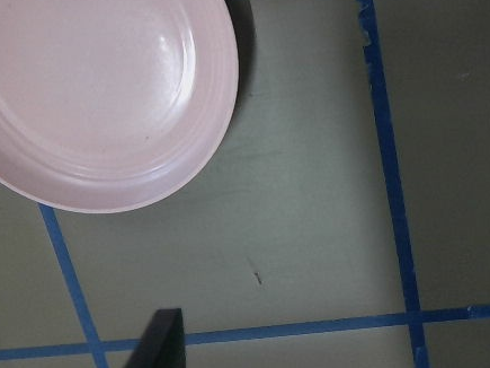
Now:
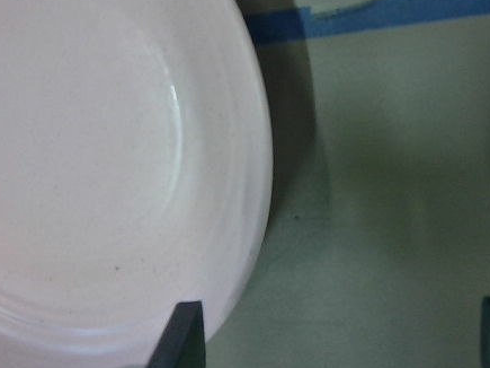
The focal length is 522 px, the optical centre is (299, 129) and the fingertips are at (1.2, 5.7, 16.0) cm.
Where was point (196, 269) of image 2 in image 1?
[195, 130]
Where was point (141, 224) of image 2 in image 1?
[160, 109]
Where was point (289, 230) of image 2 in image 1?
[248, 102]
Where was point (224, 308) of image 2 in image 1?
[214, 145]
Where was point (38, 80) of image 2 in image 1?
[93, 28]
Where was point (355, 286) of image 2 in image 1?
[285, 130]
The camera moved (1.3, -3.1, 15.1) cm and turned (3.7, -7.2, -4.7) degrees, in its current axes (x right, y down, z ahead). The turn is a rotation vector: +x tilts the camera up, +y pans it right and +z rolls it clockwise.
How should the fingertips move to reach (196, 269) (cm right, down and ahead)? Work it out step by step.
Same point in image 1: (195, 130)
Lens distortion: small
Without the rotation = (195, 130) rotated by (-3.7, 7.2, 4.7) degrees = (261, 158)
Disparity in y = 158 - 269 = -111 px
Pixels from centre = 158 - 129 = 29 px
Depth = (focal length · move down - pixels from centre · move ahead) / disparity = (522 · (-3.1) - 29 · 15.1) / (-111) = (-1618.2 - 437.9) / (-111) = -2056.1 / (-111) = 18.5 cm
Right of the camera = (x - centre x) · depth / focal length = (196 - 299) · 18.5 / 522 = -3.7 cm
Down from the camera = (y - centre y) · depth / focal length = (269 - 129) · 18.5 / 522 = 5.0 cm
From the fingertips = (right, down, depth) - fingertips = (-3.7, 5.0, 18.5) - (1.2, 5.7, 16.0) = (-4.9, -0.7, 2.5) cm
Between the fingers? no
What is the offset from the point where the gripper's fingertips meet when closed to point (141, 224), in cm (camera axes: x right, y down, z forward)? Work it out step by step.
Same point in image 1: (160, 109)
Lens distortion: small
Without the rotation = (160, 109) rotated by (-3.7, 7.2, 4.7) degrees = (229, 134)
Disparity in y = 134 - 224 = -90 px
Pixels from centre = 134 - 129 = 5 px
Depth = (focal length · move down - pixels from centre · move ahead) / disparity = (522 · (-3.1) - 5 · 15.1) / (-90) = (-1618.2 - 75.5) / (-90) = -1693.7 / (-90) = 18.8 cm
Right of the camera = (x - centre x) · depth / focal length = (141 - 299) · 18.8 / 522 = -5.7 cm
Down from the camera = (y - centre y) · depth / focal length = (224 - 129) · 18.8 / 522 = 3.4 cm
From the fingertips = (right, down, depth) - fingertips = (-5.7, 3.4, 18.8) - (1.2, 5.7, 16.0) = (-6.9, -2.3, 2.8) cm
Between the fingers? no
